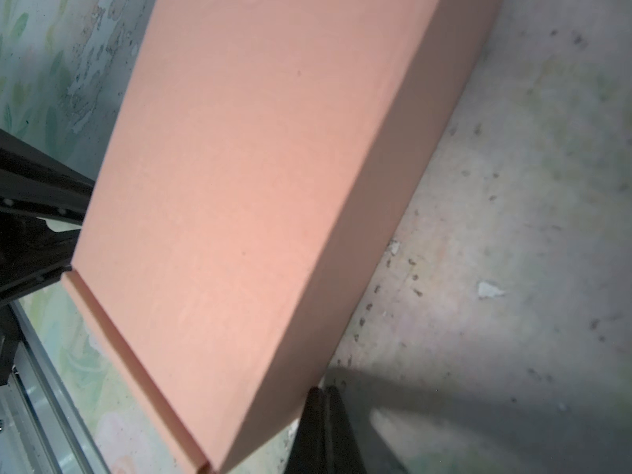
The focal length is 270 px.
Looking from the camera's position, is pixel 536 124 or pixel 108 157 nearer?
pixel 536 124

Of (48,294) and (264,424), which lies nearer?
(264,424)

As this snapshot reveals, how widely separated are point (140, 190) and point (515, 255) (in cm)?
12.5

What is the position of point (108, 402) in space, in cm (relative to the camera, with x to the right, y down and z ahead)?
(-12.9, 9.6, 16.4)

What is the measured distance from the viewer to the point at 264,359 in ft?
0.215

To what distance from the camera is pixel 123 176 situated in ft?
0.340

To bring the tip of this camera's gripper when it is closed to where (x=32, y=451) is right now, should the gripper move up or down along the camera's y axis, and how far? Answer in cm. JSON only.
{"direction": "down", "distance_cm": 10.0}

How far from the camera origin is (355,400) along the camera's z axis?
0.092 metres

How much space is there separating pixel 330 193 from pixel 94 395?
0.212 metres

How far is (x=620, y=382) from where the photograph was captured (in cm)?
6.3

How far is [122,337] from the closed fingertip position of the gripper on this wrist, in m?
0.072

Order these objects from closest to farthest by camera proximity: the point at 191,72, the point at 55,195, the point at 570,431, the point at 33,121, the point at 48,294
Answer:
the point at 570,431, the point at 191,72, the point at 55,195, the point at 48,294, the point at 33,121

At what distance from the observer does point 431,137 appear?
0.266ft

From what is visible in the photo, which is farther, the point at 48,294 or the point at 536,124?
the point at 48,294

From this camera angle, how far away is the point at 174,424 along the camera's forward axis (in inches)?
2.98

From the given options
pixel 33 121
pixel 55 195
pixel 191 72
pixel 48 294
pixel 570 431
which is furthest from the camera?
pixel 33 121

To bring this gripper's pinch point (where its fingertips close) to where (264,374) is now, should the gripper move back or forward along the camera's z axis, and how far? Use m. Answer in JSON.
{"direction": "back", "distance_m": 0.027}

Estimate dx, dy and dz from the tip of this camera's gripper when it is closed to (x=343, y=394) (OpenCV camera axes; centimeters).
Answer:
(1.0, -0.1, 0.2)

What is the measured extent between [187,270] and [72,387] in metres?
0.191

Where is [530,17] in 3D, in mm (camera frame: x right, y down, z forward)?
(64, -61, 81)

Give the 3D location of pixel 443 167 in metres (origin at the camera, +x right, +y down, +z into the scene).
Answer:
(0.042, -0.021, 0.088)

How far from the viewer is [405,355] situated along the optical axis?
0.283 ft

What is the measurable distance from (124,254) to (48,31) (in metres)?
0.312

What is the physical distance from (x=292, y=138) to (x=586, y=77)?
0.081 metres

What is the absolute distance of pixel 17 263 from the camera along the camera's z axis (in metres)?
0.132

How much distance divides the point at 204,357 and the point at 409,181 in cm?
7.7

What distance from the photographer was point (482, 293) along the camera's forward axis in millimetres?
79
